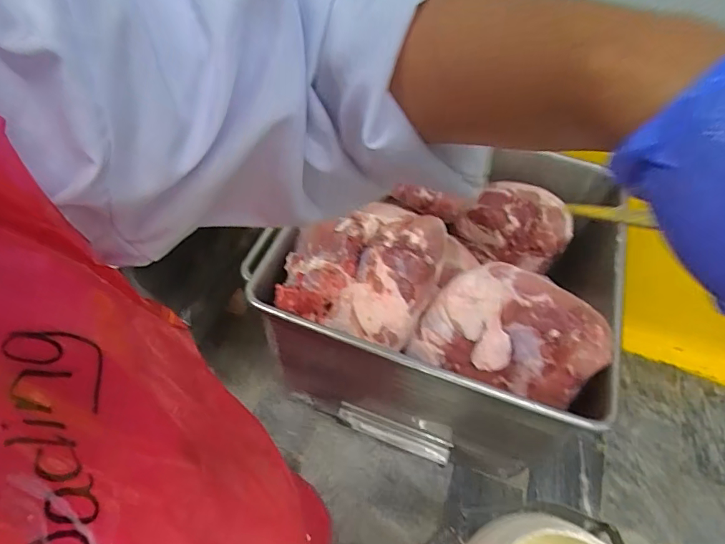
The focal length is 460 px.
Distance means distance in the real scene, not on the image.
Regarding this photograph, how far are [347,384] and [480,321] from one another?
34.6cm

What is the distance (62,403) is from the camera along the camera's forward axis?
0.180 metres

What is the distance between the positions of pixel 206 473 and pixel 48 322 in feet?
0.448

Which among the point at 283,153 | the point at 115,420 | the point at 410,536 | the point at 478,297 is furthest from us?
the point at 410,536

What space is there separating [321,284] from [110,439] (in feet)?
2.210

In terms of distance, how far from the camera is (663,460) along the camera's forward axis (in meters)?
1.381

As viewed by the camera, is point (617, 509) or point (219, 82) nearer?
point (219, 82)

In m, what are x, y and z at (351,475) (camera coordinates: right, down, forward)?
(-0.031, 0.583, 1.325)

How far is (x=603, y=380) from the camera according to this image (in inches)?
31.39

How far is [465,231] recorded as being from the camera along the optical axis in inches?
46.89

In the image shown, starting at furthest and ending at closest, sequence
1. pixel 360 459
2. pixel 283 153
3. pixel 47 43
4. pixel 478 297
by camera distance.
pixel 360 459 → pixel 478 297 → pixel 283 153 → pixel 47 43

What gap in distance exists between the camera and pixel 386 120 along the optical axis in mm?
235

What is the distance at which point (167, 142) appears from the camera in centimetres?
22.6

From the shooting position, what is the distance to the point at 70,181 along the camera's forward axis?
203 millimetres

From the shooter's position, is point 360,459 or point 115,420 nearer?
point 115,420

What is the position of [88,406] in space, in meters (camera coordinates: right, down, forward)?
(-0.114, 0.056, 0.192)

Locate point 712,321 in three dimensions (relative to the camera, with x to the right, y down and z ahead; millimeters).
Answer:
(1216, 172, 1609)

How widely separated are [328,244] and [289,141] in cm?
61.1

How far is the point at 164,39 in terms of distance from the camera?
21.2 centimetres

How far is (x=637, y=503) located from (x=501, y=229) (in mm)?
895

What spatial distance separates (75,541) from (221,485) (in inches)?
5.37

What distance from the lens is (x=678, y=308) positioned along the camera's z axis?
1638 millimetres

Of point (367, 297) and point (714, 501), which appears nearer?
point (367, 297)
